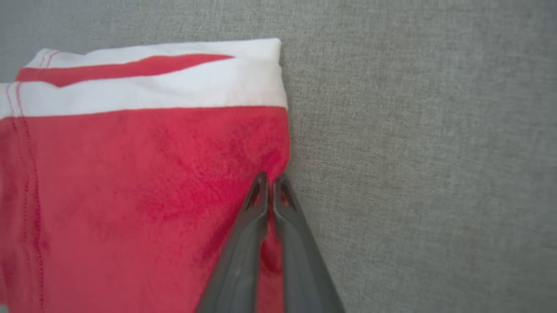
The camera is separated from the surface at (438,161) by 8.4 centimeters.
Looking through the camera, the surface at (205,30) is about 11.9 centimeters away.
By my estimate, the surface at (357,248) is 9.2 centimeters from the camera.
The range from the camera to the surface at (313,24) is 10.2 centimeters.
The Euclidean distance from the surface at (445,208) to the surface at (357,248) measures 3.9 centimeters.
